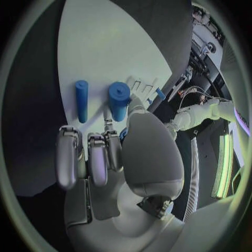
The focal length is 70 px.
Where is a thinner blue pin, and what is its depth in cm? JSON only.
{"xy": [81, 99], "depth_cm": 6.7}
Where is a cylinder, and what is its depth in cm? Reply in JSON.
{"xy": [119, 99], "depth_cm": 10.0}
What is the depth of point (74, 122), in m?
0.101
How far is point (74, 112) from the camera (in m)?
0.089
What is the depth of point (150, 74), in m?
0.152
